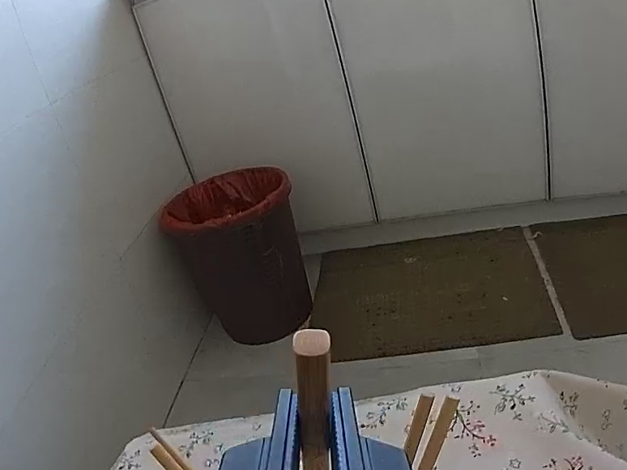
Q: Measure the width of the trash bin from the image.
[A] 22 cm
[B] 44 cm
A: A
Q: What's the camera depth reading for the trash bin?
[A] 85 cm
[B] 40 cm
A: A
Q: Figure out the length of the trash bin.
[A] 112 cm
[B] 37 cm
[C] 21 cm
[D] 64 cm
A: B
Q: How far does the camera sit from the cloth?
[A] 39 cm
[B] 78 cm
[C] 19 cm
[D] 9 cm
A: A
